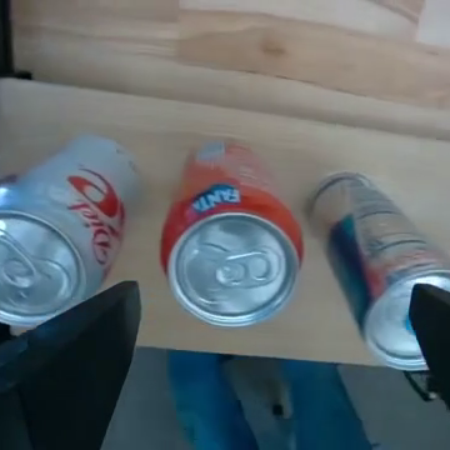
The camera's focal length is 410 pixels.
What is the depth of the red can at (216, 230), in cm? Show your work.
True size ~ 5.9 cm
Edges: (167, 218), (301, 253)
Size in pixels = sqrt((301 - 167)**2 + (253 - 218)**2) = 138 px
Depth = focal length * true size / size in pixels = 410 * 5.9 / 138 = 17.5 cm
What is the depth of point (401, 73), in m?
0.299
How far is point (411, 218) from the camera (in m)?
0.297
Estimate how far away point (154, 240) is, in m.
0.294
